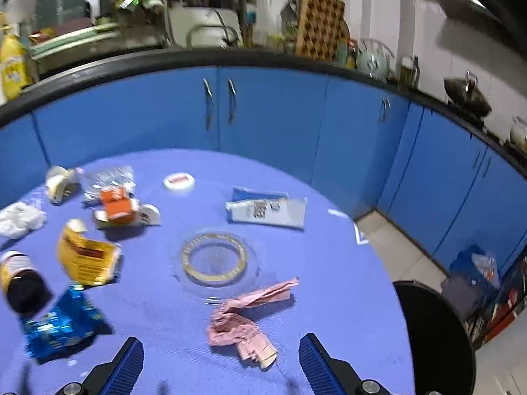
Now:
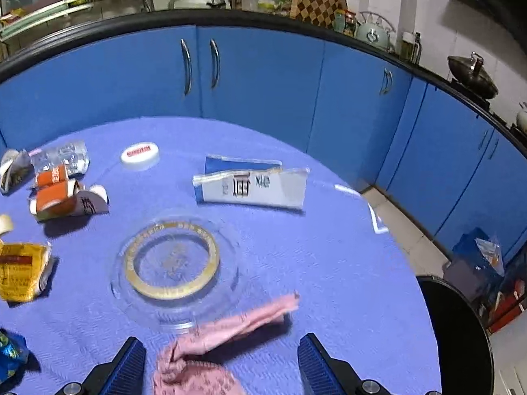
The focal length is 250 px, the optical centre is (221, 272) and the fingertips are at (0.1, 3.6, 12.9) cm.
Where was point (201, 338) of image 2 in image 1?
[240, 299]
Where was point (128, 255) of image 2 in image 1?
[183, 254]
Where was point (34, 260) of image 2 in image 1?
[104, 255]
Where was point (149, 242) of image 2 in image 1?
[197, 247]
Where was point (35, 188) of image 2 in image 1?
[87, 202]
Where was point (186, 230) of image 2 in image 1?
[223, 240]
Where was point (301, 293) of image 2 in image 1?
[301, 282]
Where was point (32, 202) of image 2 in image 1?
[99, 212]
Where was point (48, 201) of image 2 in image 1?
[115, 213]
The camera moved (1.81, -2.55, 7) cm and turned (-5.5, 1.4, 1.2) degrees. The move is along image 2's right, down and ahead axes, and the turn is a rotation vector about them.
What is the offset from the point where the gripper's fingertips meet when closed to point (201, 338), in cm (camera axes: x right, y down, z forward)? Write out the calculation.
In image 1: (240, 299)
Lens distortion: small
Corrected for the turn = (240, 299) rotated by (5.5, -1.4, -1.2) degrees = (234, 275)
Parallax in y = 275 - 338 = -63 px
Pixels from centre = 275 - 272 = 3 px
Depth = (focal length * move down - pixels from centre * move ahead) / parallax = (250 * (-2.55) - 3 * 7) / (-63) = (-637.5 - 21) / (-63) = -658.5 / (-63) = 10.5 cm
Right of the camera = (x - centre x) * depth / focal length = (201 - 221) * 10.5 / 250 = -0.8 cm
Down from the camera = (y - centre y) * depth / focal length = (338 - 272) * 10.5 / 250 = 2.8 cm
From the fingertips = (right, down, depth) - fingertips = (-0.8, 2.8, 10.5) - (0.1, 3.6, 12.9) = (-0.9, -0.8, -2.4) cm
Would closing now pinch that exact spot? maybe
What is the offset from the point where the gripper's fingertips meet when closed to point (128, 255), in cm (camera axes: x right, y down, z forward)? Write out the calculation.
In image 1: (183, 254)
Lens distortion: too large to triangulate
Depth ~ 15.4 cm
Right of the camera ~ -6.0 cm
Down from the camera ~ -1.1 cm
From the fingertips = (right, down, depth) - fingertips = (-6.0, -1.1, 15.4) - (0.1, 3.6, 12.9) = (-6.1, -4.7, 2.5) cm
Would closing now pinch that exact spot? no
